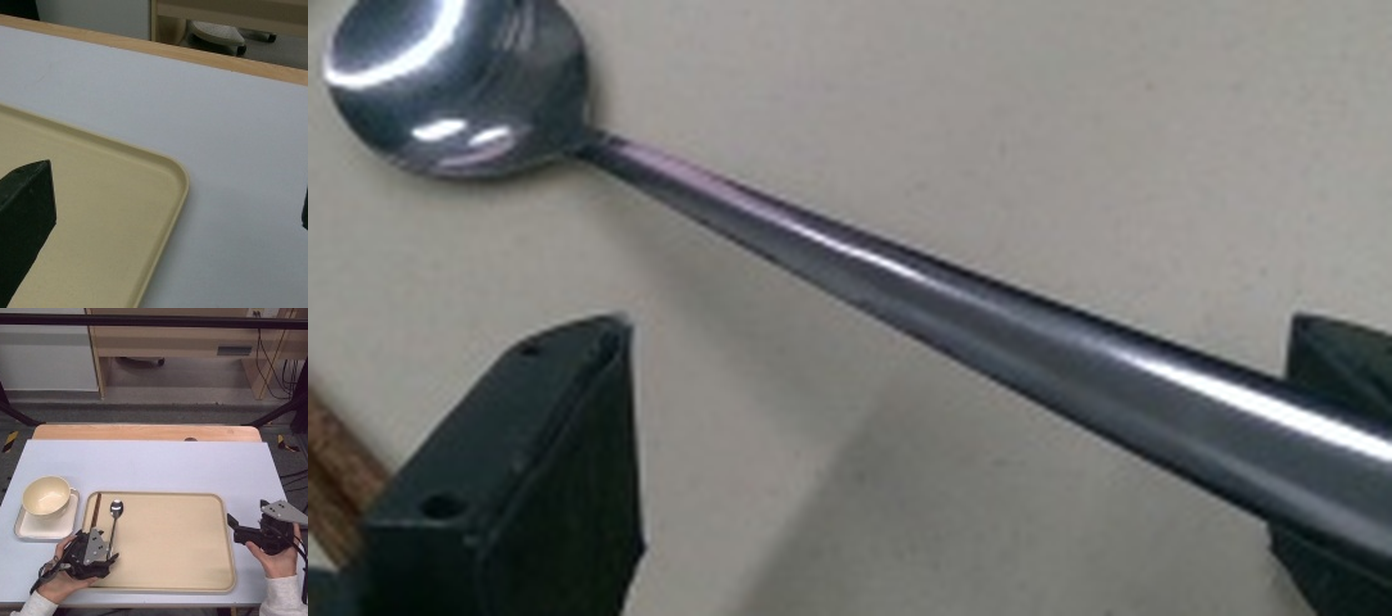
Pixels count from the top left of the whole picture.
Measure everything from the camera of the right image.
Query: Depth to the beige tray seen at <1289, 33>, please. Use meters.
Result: 0.138 meters
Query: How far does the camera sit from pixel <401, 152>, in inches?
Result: 6.5 inches
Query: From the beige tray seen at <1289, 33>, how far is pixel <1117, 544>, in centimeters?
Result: 7.0 centimeters
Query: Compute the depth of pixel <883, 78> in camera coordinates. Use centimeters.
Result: 15.4 centimeters
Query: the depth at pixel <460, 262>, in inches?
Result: 6.3 inches
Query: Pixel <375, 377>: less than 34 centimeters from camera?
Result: Yes
